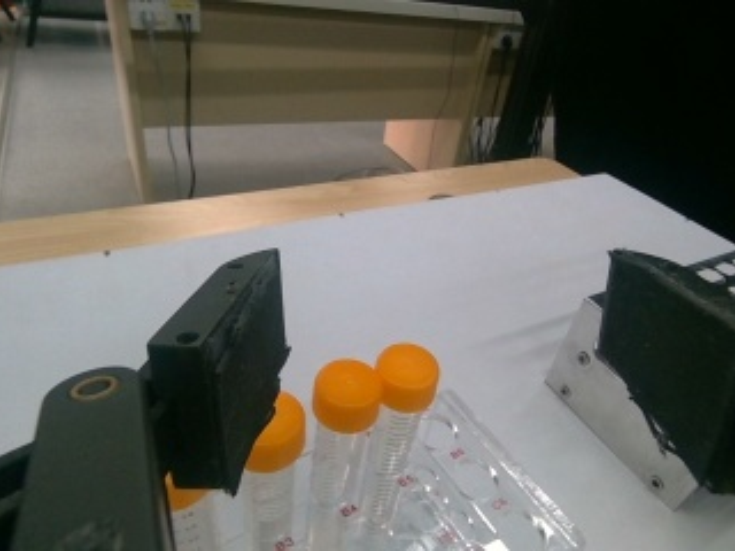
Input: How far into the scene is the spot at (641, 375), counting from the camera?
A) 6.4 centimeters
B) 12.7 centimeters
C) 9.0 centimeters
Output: C
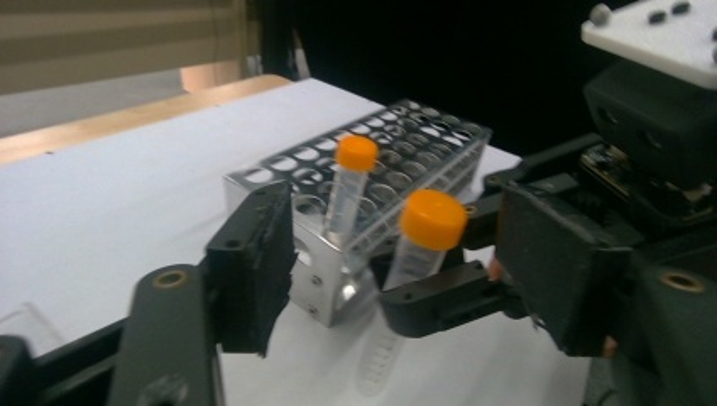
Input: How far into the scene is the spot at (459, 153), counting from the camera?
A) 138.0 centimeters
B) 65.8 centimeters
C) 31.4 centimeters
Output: C
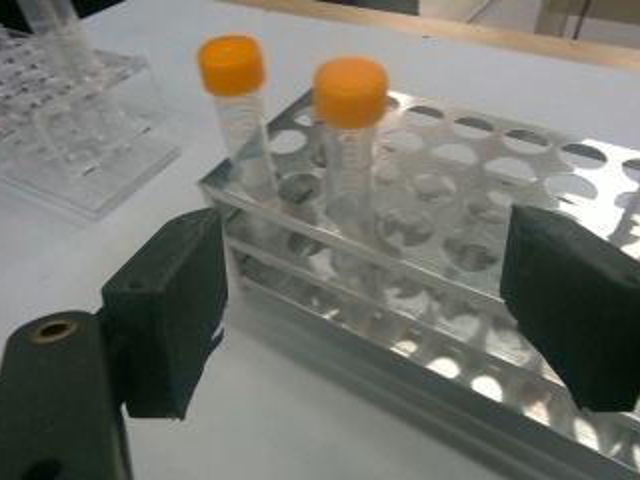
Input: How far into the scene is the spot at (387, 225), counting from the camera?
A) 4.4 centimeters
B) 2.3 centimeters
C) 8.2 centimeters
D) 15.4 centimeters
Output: D
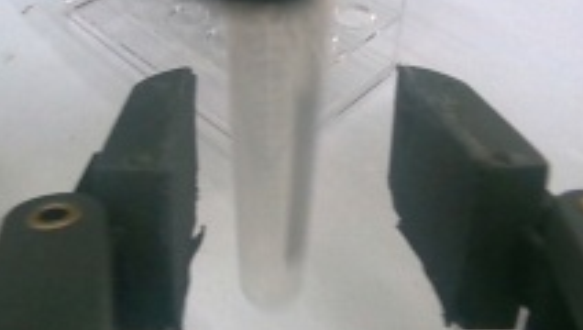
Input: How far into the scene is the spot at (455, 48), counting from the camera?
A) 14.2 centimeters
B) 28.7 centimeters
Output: B
